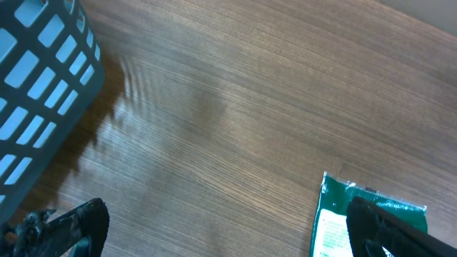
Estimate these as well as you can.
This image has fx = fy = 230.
Are my jaws positioned on the left of the green packet at (330,245)?
[1] No
[2] Yes
Answer: 2
Tell me whether the basket at (51,68) needs to go down or up in the image to reach the green packet at (330,245).
[1] up
[2] down
Answer: 2
Centring the basket at (51,68) horizontally in the frame: does it need to travel right or left?
[1] right
[2] left
Answer: 1
